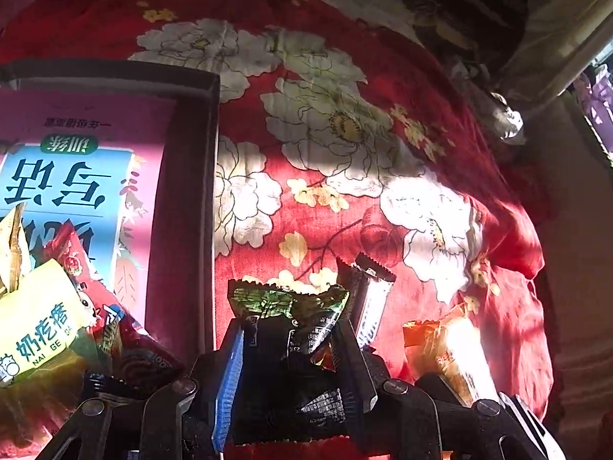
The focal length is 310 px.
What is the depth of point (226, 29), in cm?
30.6
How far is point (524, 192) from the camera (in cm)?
116.8
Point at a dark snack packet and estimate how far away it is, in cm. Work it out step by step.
Location: (368, 281)
Edges: (362, 253), (374, 336)
Apparent size = √((374 - 362)² + (336 - 253)²) = 84 px
True size ≈ 6.2 cm
Distance = focal length × true size / apparent size = 310 × 6.2 / 84 = 22.9 cm
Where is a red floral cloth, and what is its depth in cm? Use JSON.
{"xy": [350, 147], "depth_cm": 29.0}
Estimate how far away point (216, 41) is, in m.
0.288
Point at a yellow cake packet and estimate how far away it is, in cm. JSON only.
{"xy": [32, 324], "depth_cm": 10.5}
